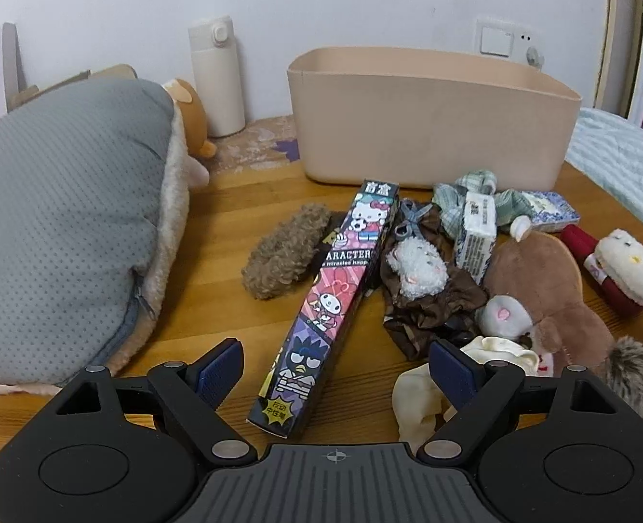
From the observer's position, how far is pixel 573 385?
7.4 centimetres

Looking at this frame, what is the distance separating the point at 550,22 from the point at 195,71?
27.10 inches

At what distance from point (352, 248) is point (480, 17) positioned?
1.941 ft

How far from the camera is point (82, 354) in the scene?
0.167 meters

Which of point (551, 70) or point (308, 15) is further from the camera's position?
point (551, 70)

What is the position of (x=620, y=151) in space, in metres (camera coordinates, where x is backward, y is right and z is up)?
(-0.410, 0.478, 0.179)

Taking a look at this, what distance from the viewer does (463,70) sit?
1.365 ft

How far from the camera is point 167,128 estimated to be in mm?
261

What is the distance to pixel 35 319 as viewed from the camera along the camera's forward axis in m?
0.155

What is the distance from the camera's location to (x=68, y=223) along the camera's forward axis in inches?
7.11

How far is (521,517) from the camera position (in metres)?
0.038

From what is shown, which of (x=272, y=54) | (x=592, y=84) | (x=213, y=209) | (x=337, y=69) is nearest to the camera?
(x=213, y=209)

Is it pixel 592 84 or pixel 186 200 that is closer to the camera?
pixel 186 200

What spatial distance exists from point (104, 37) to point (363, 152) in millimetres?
459

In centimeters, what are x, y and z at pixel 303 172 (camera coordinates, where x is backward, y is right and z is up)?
(-39.4, -2.0, 9.9)

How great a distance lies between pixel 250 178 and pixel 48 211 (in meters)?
0.242

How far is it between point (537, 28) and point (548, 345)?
2.320 ft

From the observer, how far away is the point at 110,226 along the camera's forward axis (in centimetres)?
19.5

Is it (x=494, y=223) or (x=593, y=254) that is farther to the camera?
(x=593, y=254)

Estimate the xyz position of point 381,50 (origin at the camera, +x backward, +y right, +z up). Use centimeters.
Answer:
(-42.0, 7.8, 28.3)

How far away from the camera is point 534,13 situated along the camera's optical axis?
19.43 inches

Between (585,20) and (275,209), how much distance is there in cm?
81.3

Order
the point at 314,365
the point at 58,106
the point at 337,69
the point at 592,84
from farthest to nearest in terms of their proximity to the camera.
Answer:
the point at 592,84 > the point at 337,69 > the point at 58,106 > the point at 314,365
